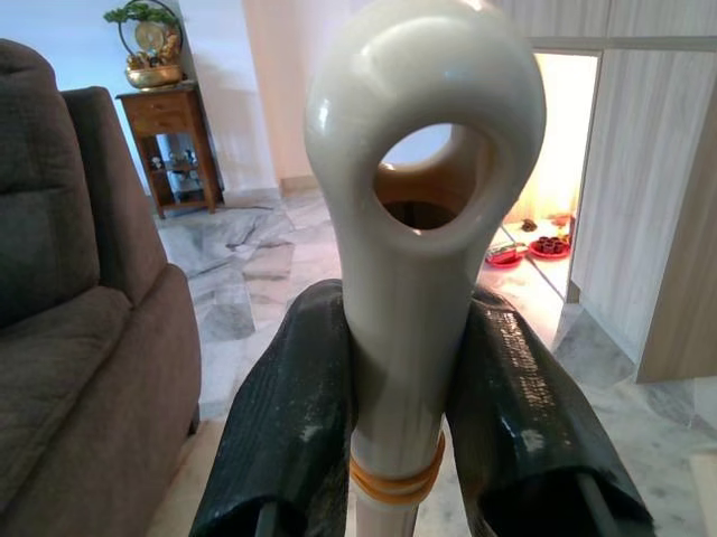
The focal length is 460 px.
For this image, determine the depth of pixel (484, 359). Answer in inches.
Depth: 2.7 in.
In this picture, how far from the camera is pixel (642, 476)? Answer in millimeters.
887 mm from the camera.
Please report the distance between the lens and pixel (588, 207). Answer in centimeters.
Approximately 126.5 cm.
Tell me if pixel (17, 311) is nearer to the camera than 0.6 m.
No
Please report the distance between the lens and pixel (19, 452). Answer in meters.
Maybe 0.496 m.
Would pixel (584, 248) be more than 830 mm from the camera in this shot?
Yes
